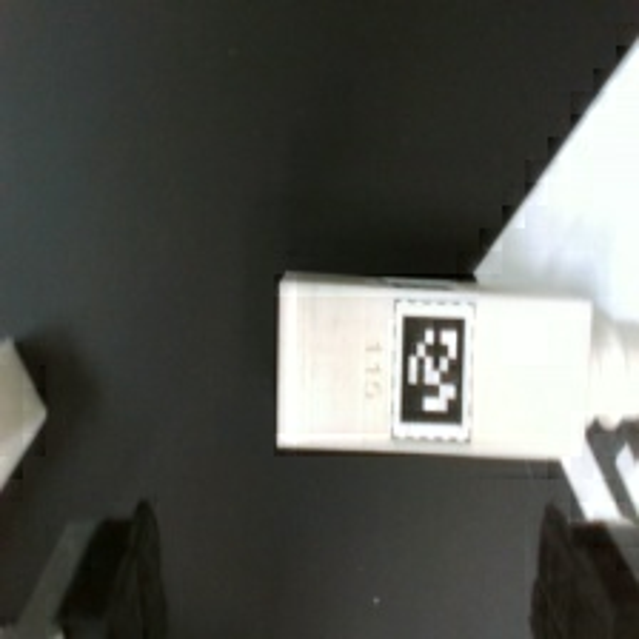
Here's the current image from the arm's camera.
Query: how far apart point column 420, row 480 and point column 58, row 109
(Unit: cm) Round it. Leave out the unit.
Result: 16
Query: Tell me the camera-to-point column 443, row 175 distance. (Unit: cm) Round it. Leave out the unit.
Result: 17
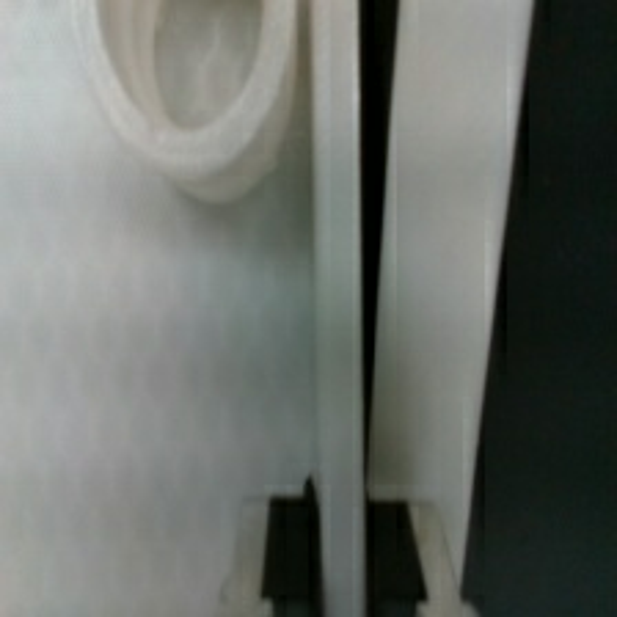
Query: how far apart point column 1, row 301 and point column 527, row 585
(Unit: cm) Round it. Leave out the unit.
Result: 14
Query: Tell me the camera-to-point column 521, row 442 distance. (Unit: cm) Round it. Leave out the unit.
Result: 11
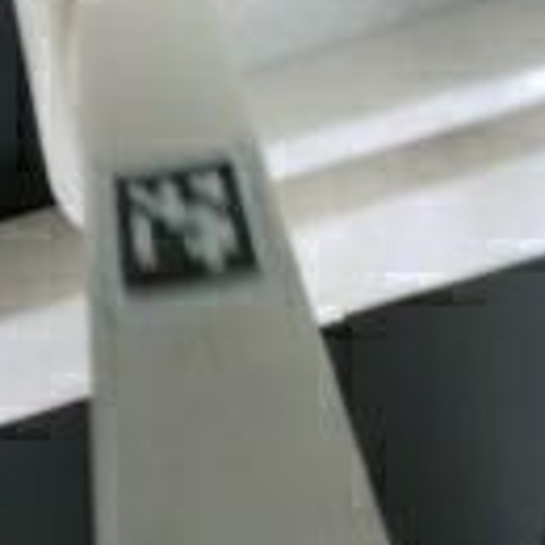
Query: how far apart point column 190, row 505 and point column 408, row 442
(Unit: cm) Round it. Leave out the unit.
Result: 19
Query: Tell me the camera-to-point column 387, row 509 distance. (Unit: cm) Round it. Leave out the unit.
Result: 27
